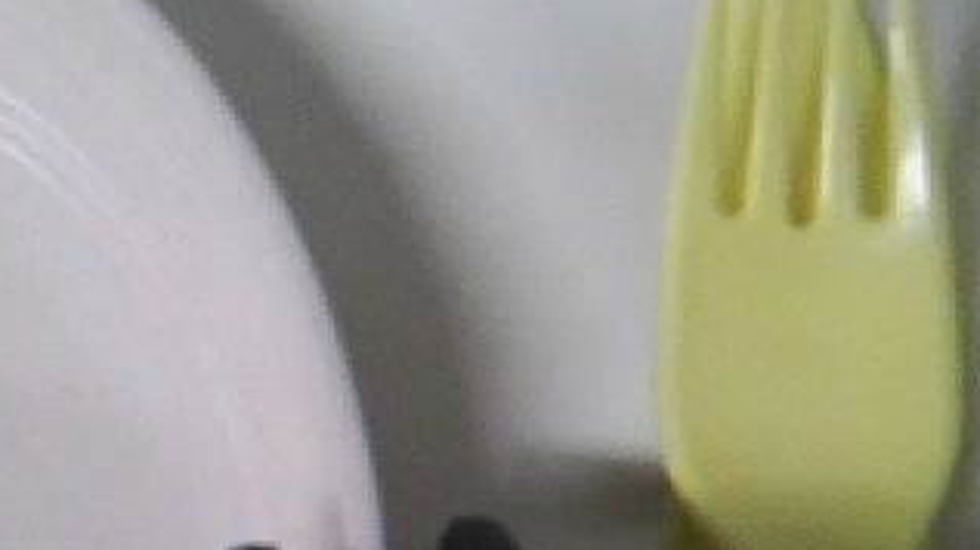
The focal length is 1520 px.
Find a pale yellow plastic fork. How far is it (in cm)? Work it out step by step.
Pixel: (802, 424)
Opposite edges: (659, 419), (961, 436)
Apparent size = √((961 - 659)² + (436 - 419)²) = 302 px
Actual size ≈ 2.4 cm
Distance = focal length · actual size / apparent size = 1520 · 2.4 / 302 = 12.1 cm
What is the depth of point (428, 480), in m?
0.14
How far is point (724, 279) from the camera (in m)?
0.13
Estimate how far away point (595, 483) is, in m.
0.14
